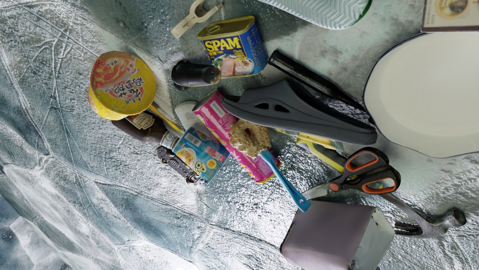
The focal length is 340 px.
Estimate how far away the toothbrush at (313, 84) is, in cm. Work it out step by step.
Opposite edges: (270, 55), (365, 111)
Real size across the line of sight ≈ 18.2 cm
Size in the image = √((365 - 270)² + (111 - 55)²) = 110 px
Depth = focal length × real size / size in the image = 340 × 18.2 / 110 = 56.3 cm
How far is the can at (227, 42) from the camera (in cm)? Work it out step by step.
Opposite edges: (224, 20), (242, 76)
Real size across the line of sight ≈ 10.0 cm
Size in the image = √((242 - 224)² + (76 - 20)²) = 59 px
Depth = focal length × real size / size in the image = 340 × 10.0 / 59 = 57.6 cm
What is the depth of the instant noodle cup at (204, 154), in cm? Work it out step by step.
Opposite edges: (180, 137), (220, 168)
Real size across the line of sight ≈ 11.1 cm
Size in the image = √((220 - 180)² + (168 - 137)²) = 51 px
Depth = focal length × real size / size in the image = 340 × 11.1 / 51 = 74.0 cm
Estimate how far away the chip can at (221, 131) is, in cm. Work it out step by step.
Opposite edges: (204, 98), (264, 182)
Real size across the line of sight ≈ 21.6 cm
Size in the image = √((264 - 204)² + (182 - 98)²) = 103 px
Depth = focal length × real size / size in the image = 340 × 21.6 / 103 = 71.3 cm
